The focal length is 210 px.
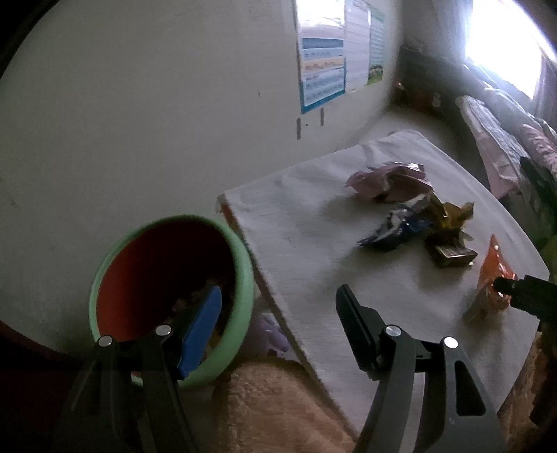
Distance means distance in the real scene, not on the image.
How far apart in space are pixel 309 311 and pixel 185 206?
0.388 meters

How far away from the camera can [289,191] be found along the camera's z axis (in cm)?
33.8

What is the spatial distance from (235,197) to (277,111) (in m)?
0.386

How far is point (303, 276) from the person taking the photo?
247 millimetres

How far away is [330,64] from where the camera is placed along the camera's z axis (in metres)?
0.631

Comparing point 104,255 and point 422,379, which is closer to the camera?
point 422,379

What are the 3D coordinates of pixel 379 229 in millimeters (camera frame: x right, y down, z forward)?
(142, -9, 278)

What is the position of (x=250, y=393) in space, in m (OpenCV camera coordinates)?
(-0.026, 0.151, 0.163)

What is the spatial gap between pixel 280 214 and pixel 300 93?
53.0 centimetres

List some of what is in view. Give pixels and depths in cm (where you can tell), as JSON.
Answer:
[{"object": "bright window", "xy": [501, 42]}, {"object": "tan furry cushion", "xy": [279, 408], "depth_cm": 14.7}, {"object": "poster", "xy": [324, 77], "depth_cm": 64.5}, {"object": "white-clothed table", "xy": [306, 223], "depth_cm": 29.5}]

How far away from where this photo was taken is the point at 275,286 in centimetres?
24.0

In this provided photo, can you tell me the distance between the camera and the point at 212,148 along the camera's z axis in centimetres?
45.6

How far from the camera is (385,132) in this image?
131.5cm

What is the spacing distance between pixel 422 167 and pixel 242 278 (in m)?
0.347

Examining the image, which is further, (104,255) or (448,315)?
(104,255)

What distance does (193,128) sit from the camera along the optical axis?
1.264 feet

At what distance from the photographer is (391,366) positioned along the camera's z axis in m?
0.054

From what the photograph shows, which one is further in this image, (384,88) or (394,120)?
(394,120)
